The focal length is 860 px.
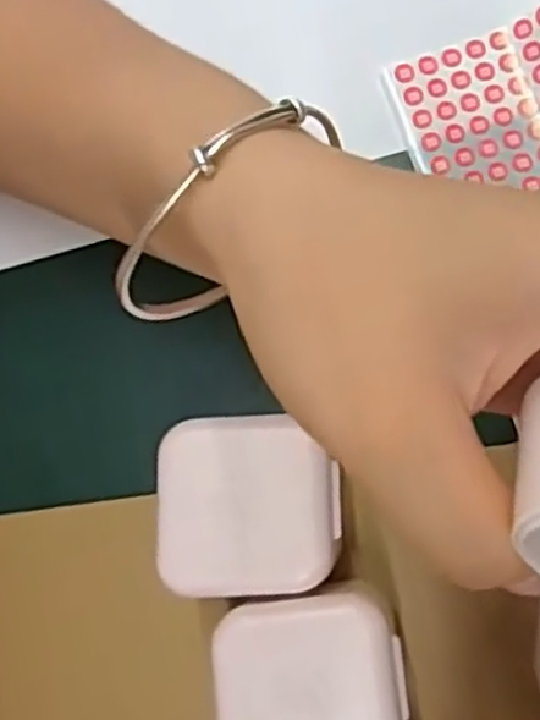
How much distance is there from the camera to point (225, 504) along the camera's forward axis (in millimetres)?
274

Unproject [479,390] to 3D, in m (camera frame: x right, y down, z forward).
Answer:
(0.038, 0.005, 0.152)

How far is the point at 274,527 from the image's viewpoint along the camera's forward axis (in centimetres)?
27.1

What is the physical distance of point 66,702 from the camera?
1.089ft

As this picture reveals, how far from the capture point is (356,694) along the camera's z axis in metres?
0.264

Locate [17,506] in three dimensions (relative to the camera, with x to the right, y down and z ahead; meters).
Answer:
(-0.089, 0.051, 0.334)

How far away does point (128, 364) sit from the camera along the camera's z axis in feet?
1.089

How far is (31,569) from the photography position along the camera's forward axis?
33.6 centimetres

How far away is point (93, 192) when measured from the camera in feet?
0.777

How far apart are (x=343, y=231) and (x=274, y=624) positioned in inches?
6.06

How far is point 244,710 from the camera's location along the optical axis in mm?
267

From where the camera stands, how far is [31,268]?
347 millimetres

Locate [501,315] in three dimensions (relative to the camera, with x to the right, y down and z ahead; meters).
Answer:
(0.040, -0.008, 0.141)
